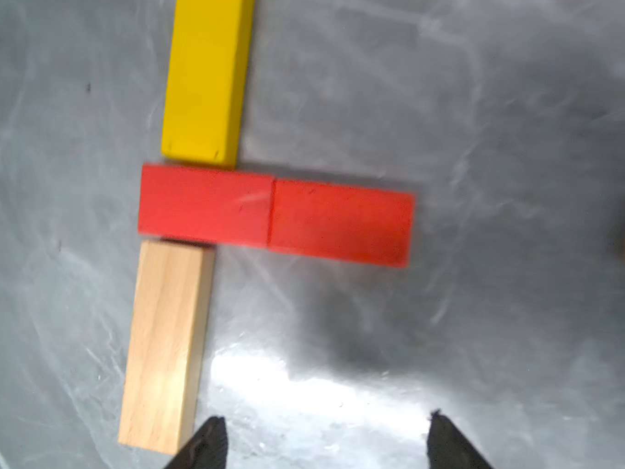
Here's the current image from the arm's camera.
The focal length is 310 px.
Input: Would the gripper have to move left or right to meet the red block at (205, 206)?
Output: left
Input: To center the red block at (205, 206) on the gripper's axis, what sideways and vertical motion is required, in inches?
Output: left 1.9 in, then up 1.8 in
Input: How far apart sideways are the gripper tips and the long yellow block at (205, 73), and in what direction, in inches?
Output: left 1.9 in
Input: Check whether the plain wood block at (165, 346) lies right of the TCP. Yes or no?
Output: no
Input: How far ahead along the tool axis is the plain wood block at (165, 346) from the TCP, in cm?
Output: 4.6 cm
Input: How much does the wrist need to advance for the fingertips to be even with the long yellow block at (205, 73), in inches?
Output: 3.6 in
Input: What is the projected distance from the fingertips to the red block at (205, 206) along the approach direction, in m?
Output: 0.068 m
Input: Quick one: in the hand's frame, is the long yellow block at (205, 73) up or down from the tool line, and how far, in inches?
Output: up 3.7 in
